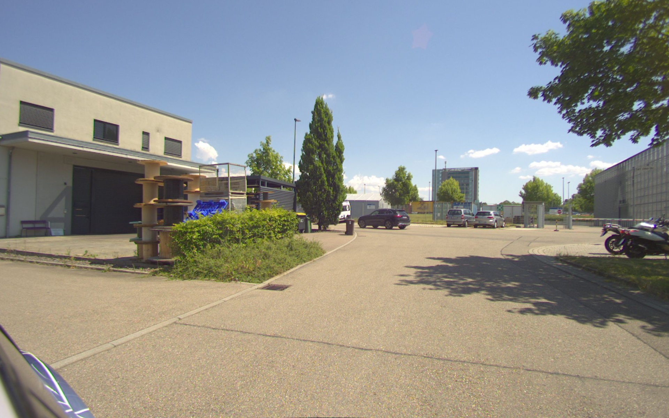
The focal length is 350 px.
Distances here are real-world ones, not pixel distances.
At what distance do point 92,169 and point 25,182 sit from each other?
362 centimetres

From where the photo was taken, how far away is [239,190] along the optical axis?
11.3 m

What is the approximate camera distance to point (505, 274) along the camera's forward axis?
8.06 metres

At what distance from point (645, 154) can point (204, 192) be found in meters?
51.2

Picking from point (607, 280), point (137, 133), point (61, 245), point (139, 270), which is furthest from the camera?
point (137, 133)

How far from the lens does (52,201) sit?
20.2 meters

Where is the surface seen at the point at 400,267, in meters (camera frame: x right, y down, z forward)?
(1.90, 1.54, 9.21)

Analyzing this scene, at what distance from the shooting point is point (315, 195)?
23.3m

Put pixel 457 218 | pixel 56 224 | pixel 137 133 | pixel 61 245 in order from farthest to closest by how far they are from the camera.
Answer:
pixel 457 218 > pixel 137 133 > pixel 56 224 > pixel 61 245

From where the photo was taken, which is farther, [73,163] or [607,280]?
[73,163]

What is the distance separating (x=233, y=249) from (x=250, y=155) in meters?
23.0

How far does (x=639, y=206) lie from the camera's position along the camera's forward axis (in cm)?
4299

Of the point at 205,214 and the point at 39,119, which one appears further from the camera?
the point at 39,119

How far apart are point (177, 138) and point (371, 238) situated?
18165 mm

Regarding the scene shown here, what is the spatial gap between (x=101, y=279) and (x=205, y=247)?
231 cm

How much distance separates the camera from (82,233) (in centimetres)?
2200

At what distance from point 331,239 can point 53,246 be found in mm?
12389

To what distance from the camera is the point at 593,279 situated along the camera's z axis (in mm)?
7208

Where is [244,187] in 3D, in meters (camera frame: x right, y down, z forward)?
(-2.76, -0.64, 11.24)

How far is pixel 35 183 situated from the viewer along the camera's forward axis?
1947 cm

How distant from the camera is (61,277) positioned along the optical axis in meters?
8.20

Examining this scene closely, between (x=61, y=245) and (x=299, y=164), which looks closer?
(x=61, y=245)

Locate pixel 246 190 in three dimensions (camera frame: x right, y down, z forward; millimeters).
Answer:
(-2689, -538, 11219)
